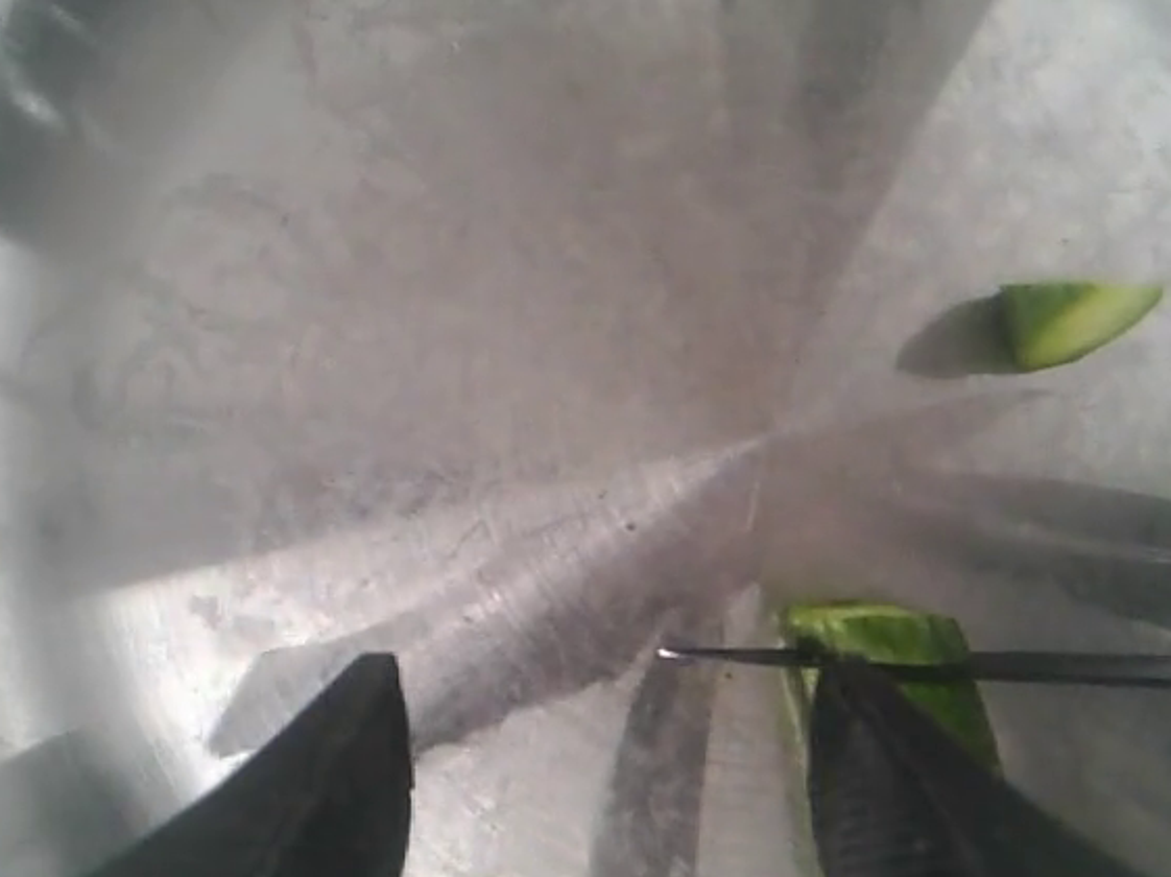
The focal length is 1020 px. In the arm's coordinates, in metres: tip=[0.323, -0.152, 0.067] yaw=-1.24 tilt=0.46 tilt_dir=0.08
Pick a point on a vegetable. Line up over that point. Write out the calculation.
Vegetable: pixel (1059, 322)
Where the gripper would land: (578, 680)
Error right in the picture ≈ 0.076 m
Error up in the picture ≈ 0.056 m
Picture right, in the arm's axes = (cos(yaw), sin(yaw)) = (cos(-1.24), sin(-1.24)) = (0.325, -0.946)
Picture up, in the arm's axes = (-sin(yaw), cos(yaw)) = (0.946, 0.325)
Move = error right × picture right + error up × picture up = 0.076 × (0.325, -0.946) + 0.056 × (0.946, 0.325) = (0.078, -0.054) m
Goal = tip + move = (0.323, -0.152) + (0.078, -0.054) = (0.401, -0.206) m
Distance to move = √(0.078² + (-0.054)²) = 0.095 m
Lined up before the move (within 0.02 m)? 0.095 ≥ 0.02, so no
